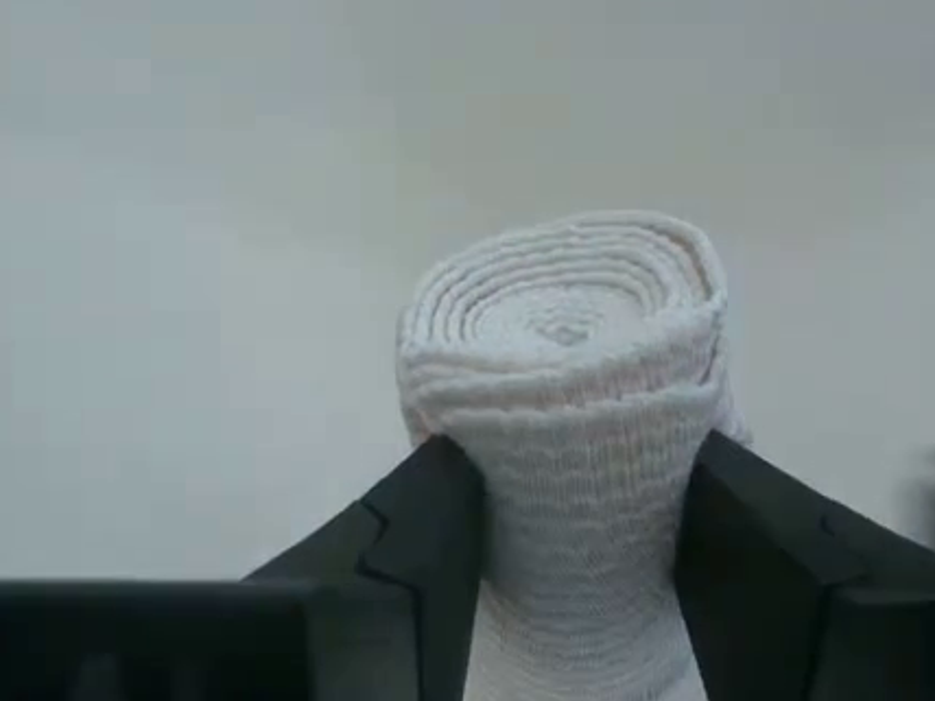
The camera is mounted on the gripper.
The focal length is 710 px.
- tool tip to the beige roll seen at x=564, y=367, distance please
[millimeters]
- 27 mm
